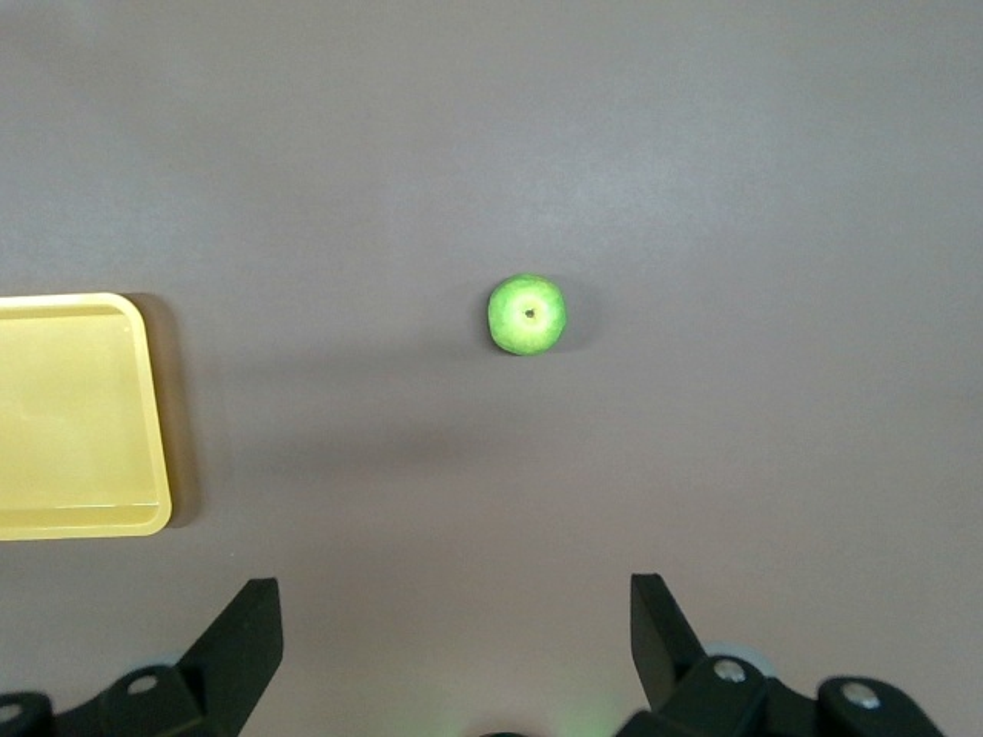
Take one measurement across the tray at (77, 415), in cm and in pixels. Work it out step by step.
True size ~ 26.5 cm
Opposite edges: (78, 295), (86, 536)
Size in the image = sqrt((86 - 78)**2 + (536 - 295)**2) = 241 px
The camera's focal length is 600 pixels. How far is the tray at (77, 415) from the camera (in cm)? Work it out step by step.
Depth = focal length * true size / size in the image = 600 * 26.5 / 241 = 66.0 cm
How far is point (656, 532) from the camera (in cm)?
65.4
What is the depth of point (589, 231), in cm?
59.5
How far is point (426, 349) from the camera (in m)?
0.624
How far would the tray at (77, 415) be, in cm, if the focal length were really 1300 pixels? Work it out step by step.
Depth = focal length * true size / size in the image = 1300 * 26.5 / 241 = 142.9 cm
